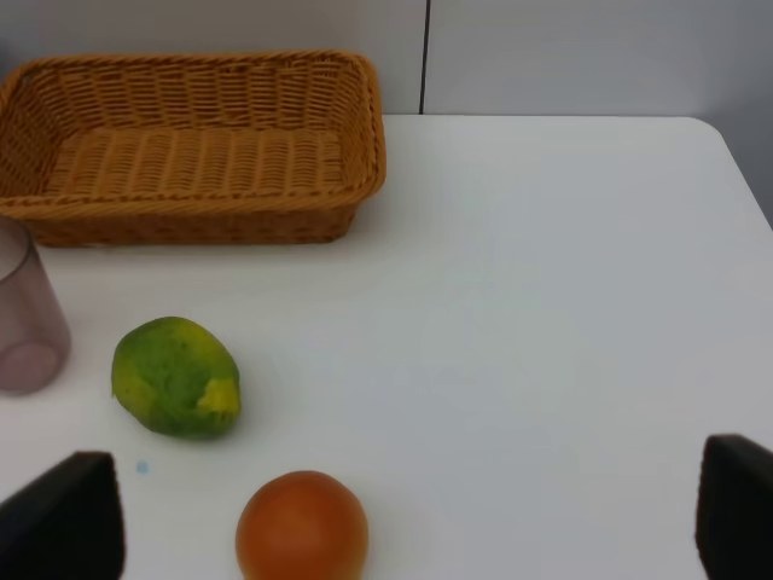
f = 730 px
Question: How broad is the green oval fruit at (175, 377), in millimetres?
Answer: Somewhere near 69 millimetres.

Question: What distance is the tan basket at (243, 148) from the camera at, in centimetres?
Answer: Approximately 61.7 centimetres.

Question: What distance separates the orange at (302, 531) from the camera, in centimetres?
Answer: Its depth is about 33.8 centimetres.

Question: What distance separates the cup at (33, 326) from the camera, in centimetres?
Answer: About 42.3 centimetres.

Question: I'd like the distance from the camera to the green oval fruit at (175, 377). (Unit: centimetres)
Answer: 39.1 centimetres, roughly.

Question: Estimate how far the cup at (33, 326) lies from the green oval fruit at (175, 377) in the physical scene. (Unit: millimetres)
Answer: Just about 100 millimetres.

